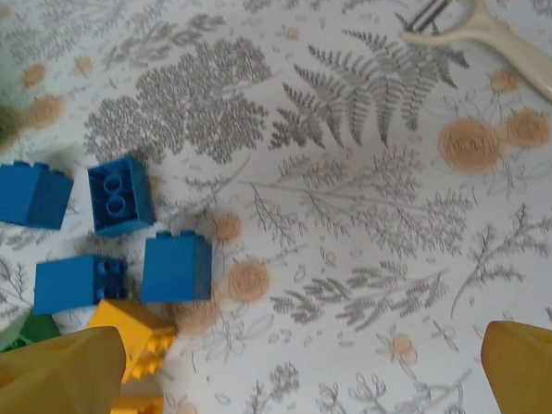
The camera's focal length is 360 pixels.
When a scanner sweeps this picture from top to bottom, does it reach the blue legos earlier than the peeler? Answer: No.
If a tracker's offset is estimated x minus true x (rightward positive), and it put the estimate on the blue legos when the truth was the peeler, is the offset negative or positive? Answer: Negative.
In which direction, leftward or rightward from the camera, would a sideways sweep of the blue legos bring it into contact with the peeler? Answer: Rightward.
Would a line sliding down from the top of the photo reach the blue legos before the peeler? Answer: No.
